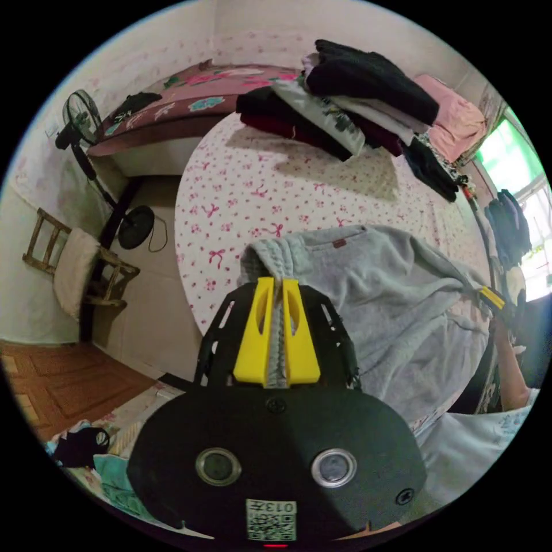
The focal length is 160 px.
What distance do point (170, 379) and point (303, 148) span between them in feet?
4.873

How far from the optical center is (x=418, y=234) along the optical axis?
0.343 meters

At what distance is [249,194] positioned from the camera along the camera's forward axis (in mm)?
300

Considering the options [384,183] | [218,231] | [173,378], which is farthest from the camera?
[173,378]

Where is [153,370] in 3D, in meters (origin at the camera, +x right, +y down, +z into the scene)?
(-0.991, 0.704, 0.924)

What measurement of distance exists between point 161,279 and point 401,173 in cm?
156.5

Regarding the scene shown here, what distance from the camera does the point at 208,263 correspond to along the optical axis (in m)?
0.264

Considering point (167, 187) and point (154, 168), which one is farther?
point (167, 187)

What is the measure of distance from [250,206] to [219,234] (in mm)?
81

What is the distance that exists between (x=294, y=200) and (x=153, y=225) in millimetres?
1478

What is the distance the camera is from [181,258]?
0.259 m

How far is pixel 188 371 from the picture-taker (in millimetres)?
985

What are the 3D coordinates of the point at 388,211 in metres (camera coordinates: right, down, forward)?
(0.283, -0.179, 0.341)

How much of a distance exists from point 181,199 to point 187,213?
4.6 cm

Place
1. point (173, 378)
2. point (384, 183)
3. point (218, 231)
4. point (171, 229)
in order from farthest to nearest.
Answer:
point (171, 229) > point (173, 378) > point (384, 183) > point (218, 231)

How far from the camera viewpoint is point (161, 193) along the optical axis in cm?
119.7

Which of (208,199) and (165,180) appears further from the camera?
(165,180)

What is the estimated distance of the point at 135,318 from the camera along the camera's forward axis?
3.250ft

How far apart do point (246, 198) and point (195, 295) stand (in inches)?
8.21

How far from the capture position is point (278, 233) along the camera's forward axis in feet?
0.950

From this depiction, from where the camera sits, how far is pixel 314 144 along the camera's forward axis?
0.332 metres

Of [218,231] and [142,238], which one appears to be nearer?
[218,231]

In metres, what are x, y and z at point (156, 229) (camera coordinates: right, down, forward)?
(-1.086, -0.449, 1.152)
